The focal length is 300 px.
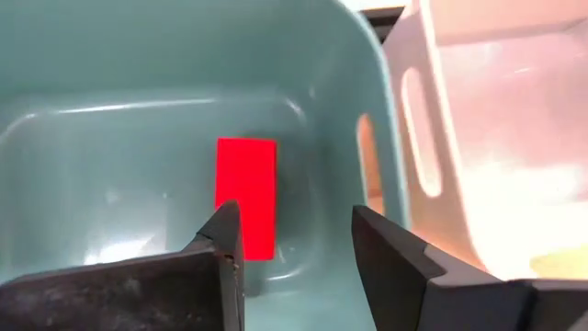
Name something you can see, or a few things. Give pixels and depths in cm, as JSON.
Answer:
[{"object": "teal plastic bin", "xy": [111, 55], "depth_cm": 13.6}, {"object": "flat red rectangular block", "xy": [245, 197], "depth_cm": 14.7}]

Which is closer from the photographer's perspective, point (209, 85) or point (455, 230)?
point (455, 230)

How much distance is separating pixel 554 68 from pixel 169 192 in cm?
28.0

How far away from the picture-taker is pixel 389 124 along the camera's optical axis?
0.373 ft

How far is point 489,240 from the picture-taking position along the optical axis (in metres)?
0.195

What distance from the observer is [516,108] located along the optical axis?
0.208 meters

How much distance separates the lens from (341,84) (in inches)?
5.63

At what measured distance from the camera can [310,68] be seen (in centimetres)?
15.5

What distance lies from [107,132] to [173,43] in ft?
0.233

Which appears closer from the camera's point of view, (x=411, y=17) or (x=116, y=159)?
(x=411, y=17)

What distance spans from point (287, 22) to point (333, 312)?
15.0cm

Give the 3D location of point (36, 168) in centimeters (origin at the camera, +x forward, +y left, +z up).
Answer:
(16.0, 14.2, 0.0)

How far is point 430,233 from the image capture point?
144mm

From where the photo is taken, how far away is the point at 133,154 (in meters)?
0.168

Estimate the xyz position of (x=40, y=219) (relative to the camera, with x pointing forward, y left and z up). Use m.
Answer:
(0.159, 0.138, -0.028)

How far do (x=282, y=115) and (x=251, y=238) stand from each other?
0.256 ft

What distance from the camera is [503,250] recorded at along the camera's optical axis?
0.197m

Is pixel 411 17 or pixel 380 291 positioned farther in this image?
pixel 411 17
